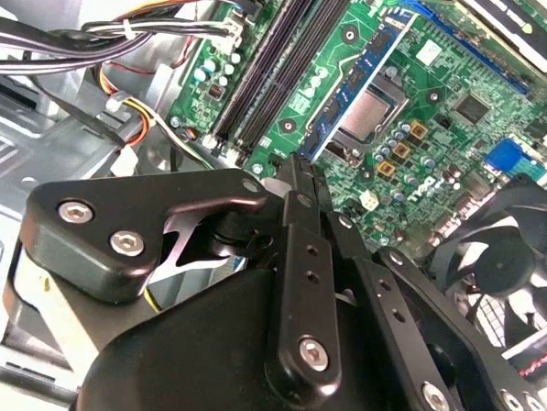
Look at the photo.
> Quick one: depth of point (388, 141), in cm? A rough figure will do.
27cm
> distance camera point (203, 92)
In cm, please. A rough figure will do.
26cm
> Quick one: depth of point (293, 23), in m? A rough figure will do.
0.23m
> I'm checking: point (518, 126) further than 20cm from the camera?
yep
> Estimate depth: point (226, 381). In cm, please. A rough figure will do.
6cm
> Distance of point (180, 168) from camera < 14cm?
nope
